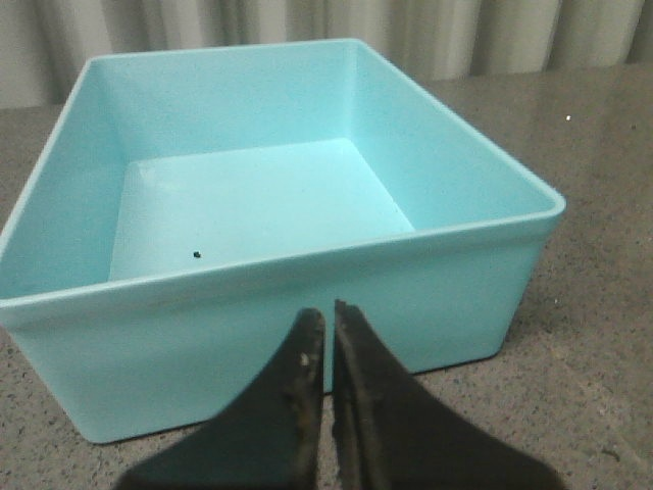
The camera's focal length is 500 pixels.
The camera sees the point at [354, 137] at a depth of 48 centimeters.
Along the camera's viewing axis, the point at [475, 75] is 71 centimeters out.
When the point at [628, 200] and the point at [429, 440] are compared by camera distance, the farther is the point at [628, 200].
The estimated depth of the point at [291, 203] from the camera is 40 centimeters.
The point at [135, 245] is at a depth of 36 centimeters.
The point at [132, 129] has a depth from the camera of 43 centimeters.
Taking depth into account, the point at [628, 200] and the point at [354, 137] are 24 centimeters apart.
